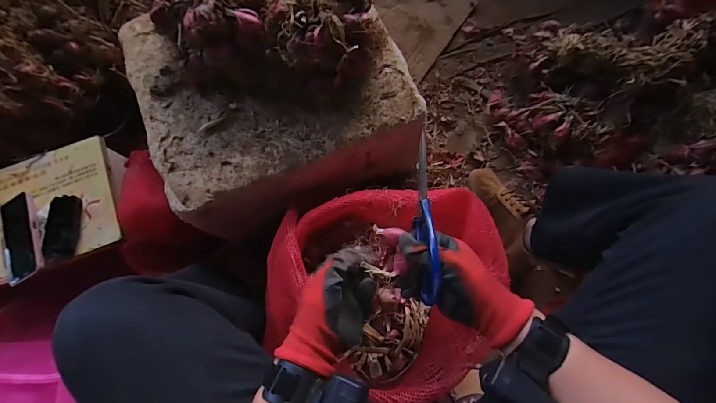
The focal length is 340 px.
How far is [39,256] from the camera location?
2.127 ft

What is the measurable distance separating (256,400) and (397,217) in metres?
0.289

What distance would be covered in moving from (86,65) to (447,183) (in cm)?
92.8

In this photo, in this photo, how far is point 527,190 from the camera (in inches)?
34.29

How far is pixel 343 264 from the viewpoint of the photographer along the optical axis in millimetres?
380

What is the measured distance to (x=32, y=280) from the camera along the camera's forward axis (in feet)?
2.144

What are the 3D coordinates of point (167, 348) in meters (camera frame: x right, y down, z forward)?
(-0.179, 0.138, 0.319)

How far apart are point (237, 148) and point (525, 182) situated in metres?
0.705

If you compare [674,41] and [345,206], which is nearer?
[345,206]

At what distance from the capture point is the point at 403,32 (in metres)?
0.988

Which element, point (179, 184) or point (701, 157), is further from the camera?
point (701, 157)

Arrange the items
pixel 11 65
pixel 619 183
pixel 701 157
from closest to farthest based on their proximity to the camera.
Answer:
pixel 619 183 → pixel 11 65 → pixel 701 157

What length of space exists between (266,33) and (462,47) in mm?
672

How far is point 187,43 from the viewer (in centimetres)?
51.4

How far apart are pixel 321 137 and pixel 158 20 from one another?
0.312 metres

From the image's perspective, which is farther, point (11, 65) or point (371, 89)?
point (11, 65)

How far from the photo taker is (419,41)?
0.979 meters

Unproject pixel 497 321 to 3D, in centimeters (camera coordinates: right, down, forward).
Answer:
(14.2, 12.2, 34.6)

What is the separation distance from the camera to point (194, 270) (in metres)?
0.588

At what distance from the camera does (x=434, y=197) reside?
1.610 feet

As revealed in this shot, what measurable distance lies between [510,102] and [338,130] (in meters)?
0.604

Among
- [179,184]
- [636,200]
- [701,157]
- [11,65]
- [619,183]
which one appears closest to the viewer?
[636,200]

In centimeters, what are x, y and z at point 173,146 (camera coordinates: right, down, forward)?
(-30.6, -9.1, 56.4)
